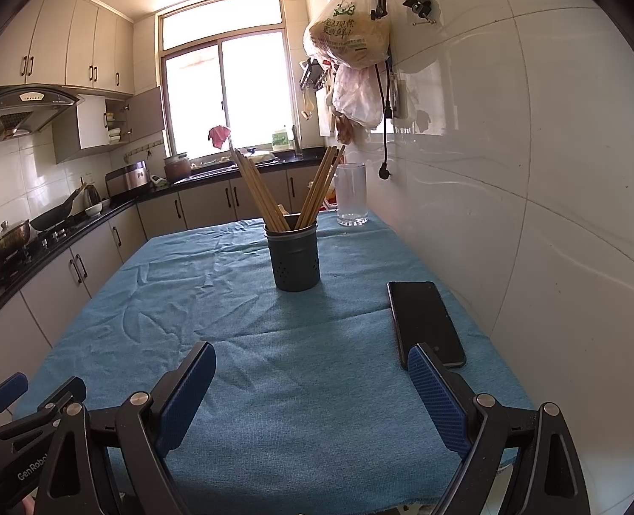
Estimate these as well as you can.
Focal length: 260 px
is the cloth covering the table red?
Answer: no, it's blue
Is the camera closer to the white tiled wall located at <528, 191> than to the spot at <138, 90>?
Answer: yes
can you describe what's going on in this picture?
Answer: a gripper with two jaws is facing a cloth-covered table in a kitchen. on the table there's a dark cup full of chopsticks, a clear glass and a phone. behind it are cabinets, a counter with a stove and cookware, and a bright window.
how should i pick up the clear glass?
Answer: grip its sides gently and keep it upright
